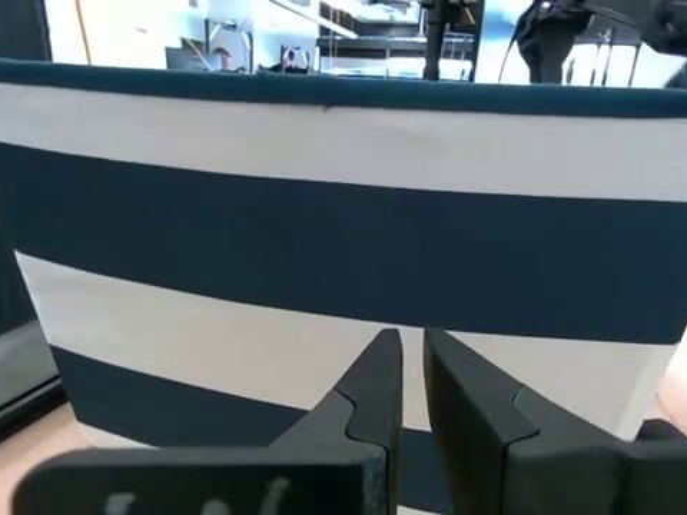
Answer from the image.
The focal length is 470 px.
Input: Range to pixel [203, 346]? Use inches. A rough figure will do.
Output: 10
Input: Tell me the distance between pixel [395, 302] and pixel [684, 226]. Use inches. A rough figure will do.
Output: 5
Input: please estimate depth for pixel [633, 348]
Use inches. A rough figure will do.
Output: 8
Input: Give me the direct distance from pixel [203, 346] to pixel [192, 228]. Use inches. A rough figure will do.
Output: 3
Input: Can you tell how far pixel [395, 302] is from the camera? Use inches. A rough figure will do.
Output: 8
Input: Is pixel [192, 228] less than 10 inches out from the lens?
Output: Yes
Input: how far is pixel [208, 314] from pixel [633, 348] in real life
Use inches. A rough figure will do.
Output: 8
